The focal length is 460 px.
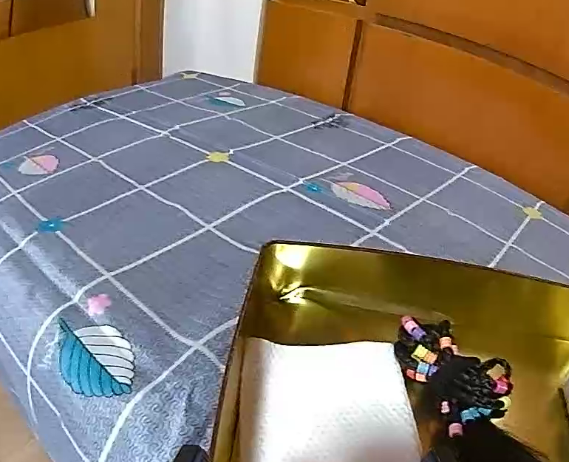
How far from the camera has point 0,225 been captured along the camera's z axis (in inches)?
15.23

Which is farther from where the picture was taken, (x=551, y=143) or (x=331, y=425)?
(x=551, y=143)

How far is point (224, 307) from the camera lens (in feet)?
1.025

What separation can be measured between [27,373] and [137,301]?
0.102 meters

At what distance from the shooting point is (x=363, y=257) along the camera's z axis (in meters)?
0.301

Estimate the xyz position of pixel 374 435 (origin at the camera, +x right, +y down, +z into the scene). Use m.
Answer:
(0.049, 0.109, 0.224)

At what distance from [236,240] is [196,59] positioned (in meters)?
1.591

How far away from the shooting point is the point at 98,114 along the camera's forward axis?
2.084ft

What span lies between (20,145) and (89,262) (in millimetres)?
325

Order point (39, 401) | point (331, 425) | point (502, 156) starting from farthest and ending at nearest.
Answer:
point (502, 156)
point (39, 401)
point (331, 425)

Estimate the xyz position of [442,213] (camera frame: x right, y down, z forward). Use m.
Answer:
(0.164, -0.022, 0.458)

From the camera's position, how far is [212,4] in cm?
159.0

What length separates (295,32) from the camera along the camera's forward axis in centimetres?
79.2

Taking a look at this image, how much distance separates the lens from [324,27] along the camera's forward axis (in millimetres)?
728

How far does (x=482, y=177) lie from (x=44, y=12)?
1629mm

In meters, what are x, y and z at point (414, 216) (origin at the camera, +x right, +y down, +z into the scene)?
(0.129, -0.018, 0.446)

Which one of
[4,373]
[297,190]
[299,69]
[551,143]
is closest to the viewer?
[4,373]

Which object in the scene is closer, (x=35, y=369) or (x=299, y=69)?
(x=35, y=369)

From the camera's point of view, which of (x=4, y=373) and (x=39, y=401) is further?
(x=4, y=373)

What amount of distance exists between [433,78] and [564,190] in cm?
24.5

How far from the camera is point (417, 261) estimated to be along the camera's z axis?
0.298 meters

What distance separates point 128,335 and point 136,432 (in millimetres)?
72

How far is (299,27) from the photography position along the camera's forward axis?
777 mm
